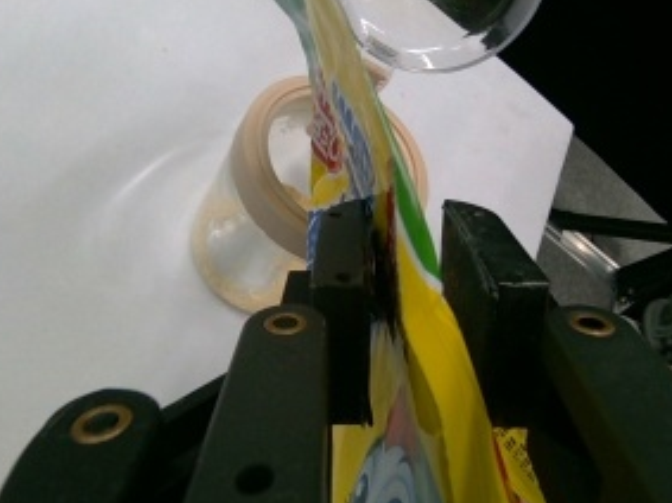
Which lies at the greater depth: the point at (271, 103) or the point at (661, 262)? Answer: the point at (661, 262)
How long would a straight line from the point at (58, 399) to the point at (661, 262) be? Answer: around 148.9 centimeters
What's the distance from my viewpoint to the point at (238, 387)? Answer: around 6.2 centimeters
